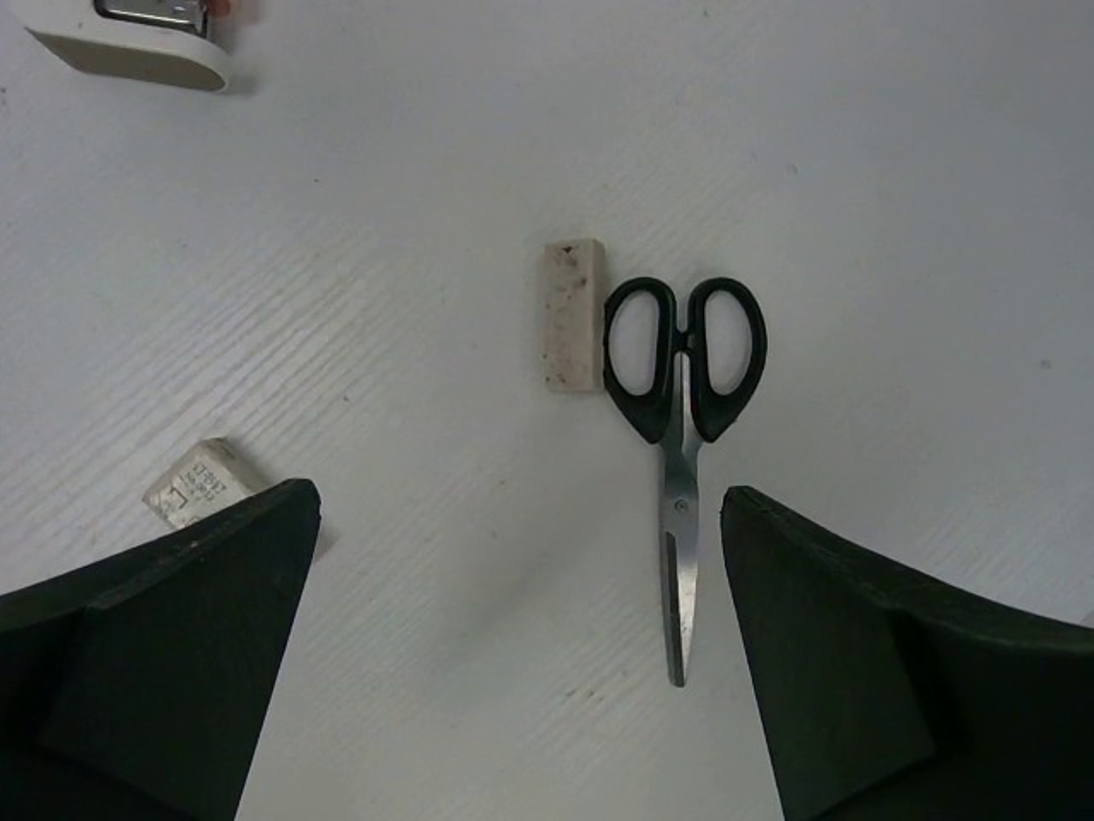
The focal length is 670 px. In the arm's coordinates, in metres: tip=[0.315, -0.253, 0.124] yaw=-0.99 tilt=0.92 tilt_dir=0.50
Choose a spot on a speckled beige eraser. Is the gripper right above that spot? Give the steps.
Speckled beige eraser: pixel (573, 317)
Spot straight below the gripper: (496, 474)
Gap right in the picture: about 0.026 m
Gap up in the picture: about 0.056 m
Picture right, in the arm's axes = (cos(yaw), sin(yaw)) = (cos(-0.99), sin(-0.99)) = (0.549, -0.836)
Picture up, in the arm's axes = (-sin(yaw), cos(yaw)) = (0.836, 0.549)
Move = gap right * picture right + gap up * picture up = 0.026 * (0.549, -0.836) + 0.056 * (0.836, 0.549) = (0.061, 0.009) m
Goal = tip + move = (0.315, -0.253) + (0.061, 0.009) = (0.376, -0.244) m
Length of the move = sqrt(0.061^2 + 0.009^2) = 0.062 m
Lined up (within 0.02 m)? 0.062 >= 0.02, so no
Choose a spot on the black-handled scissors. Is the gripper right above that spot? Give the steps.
Black-handled scissors: pixel (684, 428)
Spot straight below the gripper: (496, 474)
Gap right in the picture: about 0.071 m
Gap up in the picture: about 0.017 m
Picture right, in the arm's axes = (cos(yaw), sin(yaw)) = (cos(-0.99), sin(-0.99)) = (0.549, -0.836)
Picture up, in the arm's axes = (-sin(yaw), cos(yaw)) = (0.836, 0.549)
Move = gap right * picture right + gap up * picture up = 0.071 * (0.549, -0.836) + 0.017 * (0.836, 0.549) = (0.053, -0.050) m
Goal = tip + move = (0.315, -0.253) + (0.053, -0.050) = (0.368, -0.303) m
Length of the move = sqrt(0.053^2 + (-0.050)^2) = 0.073 m
Lined up (within 0.02 m)? 0.073 >= 0.02, so no
